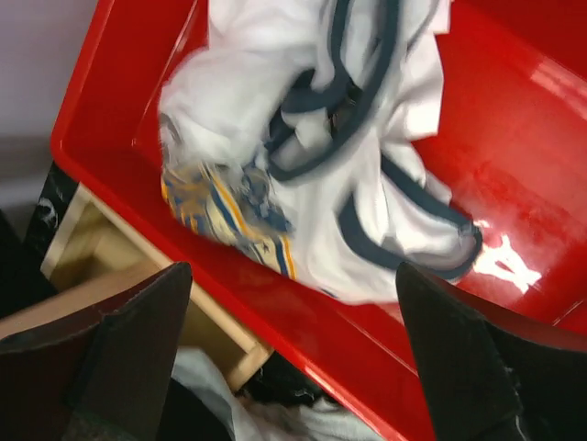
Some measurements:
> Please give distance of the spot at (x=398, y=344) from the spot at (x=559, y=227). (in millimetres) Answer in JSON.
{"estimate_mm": 160}
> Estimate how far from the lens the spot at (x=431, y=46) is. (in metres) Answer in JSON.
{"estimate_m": 0.252}
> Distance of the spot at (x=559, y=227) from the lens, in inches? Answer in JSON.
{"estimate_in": 10.5}
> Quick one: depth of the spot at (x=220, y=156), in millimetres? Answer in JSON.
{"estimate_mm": 270}
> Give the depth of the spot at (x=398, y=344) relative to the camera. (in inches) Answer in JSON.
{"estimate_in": 12.7}
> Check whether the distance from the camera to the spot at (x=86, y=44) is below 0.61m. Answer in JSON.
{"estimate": true}
